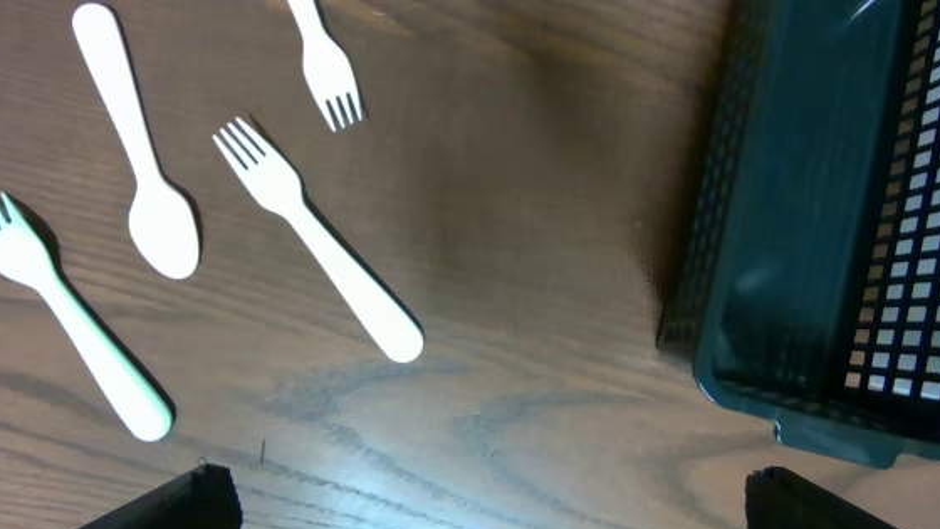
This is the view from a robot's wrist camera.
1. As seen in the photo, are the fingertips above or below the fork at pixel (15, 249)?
below
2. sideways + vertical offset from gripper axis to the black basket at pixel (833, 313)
right: 203 mm, down: 72 mm
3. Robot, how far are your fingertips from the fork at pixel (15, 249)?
320 mm
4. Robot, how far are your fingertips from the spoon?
280 mm
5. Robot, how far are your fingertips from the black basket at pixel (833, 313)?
301 mm
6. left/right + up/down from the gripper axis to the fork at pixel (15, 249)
left: 249 mm, down: 28 mm
